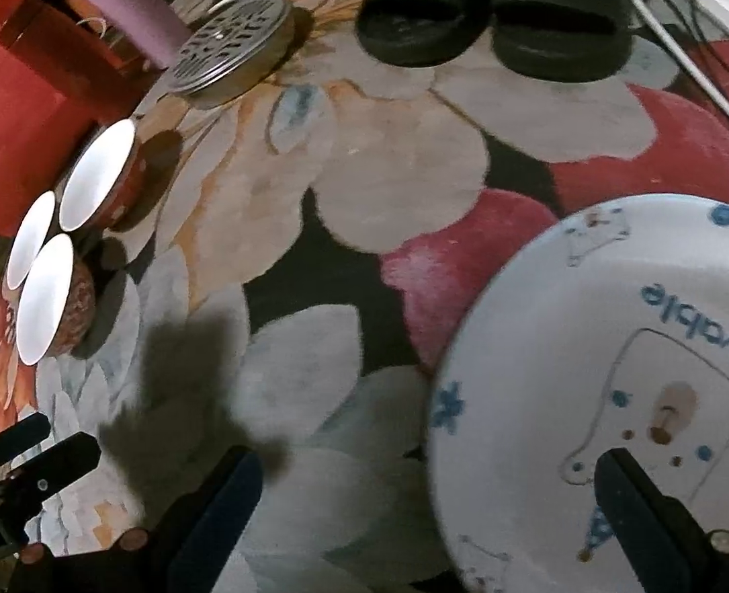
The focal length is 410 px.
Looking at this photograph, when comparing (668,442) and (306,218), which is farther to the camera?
(306,218)

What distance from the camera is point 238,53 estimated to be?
0.292 metres

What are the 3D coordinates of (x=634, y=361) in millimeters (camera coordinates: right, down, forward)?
(106, 24, 136)

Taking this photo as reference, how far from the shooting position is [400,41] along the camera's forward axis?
252 millimetres

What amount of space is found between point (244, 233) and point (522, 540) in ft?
0.784

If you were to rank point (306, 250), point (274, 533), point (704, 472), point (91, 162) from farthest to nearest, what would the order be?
point (91, 162), point (306, 250), point (274, 533), point (704, 472)

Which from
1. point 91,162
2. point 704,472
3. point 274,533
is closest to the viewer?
point 704,472

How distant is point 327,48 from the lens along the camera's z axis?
0.310 m

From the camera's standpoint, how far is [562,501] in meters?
0.133

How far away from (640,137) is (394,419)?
217mm

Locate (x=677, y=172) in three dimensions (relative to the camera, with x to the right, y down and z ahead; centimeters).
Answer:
(17.5, -7.9, 18.0)

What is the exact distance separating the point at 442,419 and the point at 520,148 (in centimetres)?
16.5

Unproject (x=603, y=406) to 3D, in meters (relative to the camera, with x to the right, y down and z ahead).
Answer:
(0.092, 0.042, 0.137)

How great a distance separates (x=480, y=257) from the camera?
0.205 meters

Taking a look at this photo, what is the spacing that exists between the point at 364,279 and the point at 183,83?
263mm

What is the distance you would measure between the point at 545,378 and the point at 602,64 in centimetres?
21.1

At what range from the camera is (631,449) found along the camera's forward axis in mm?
128

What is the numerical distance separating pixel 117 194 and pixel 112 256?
64 mm

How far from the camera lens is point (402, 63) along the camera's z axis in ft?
0.877

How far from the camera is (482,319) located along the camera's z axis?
0.456ft

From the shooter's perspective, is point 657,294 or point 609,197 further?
point 609,197

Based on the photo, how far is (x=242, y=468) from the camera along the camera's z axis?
0.101m

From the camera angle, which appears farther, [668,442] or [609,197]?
[609,197]
